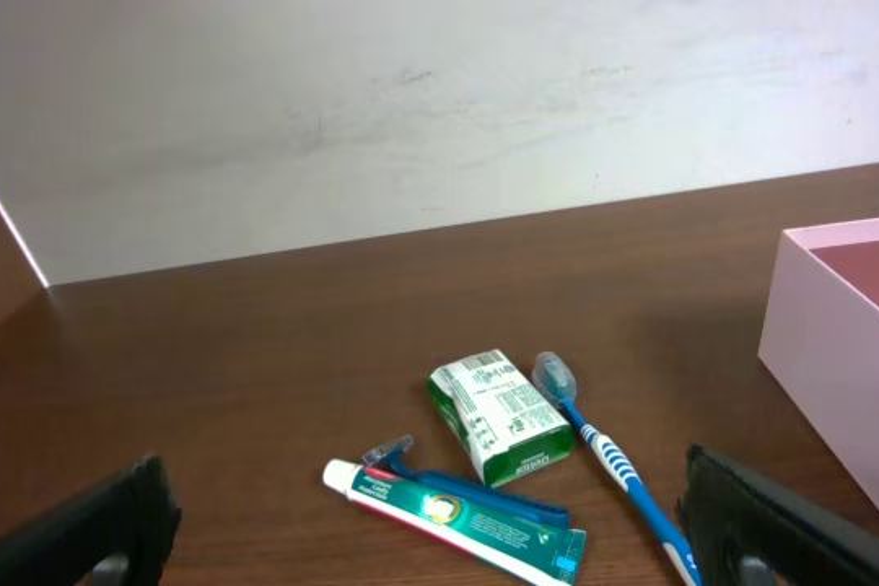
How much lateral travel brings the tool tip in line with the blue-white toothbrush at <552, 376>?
Right by 7.7 cm.

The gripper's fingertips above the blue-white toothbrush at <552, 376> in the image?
No.

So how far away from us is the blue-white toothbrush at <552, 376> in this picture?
34.2 cm.

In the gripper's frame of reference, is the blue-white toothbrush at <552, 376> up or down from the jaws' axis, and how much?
Down by 12.6 cm.

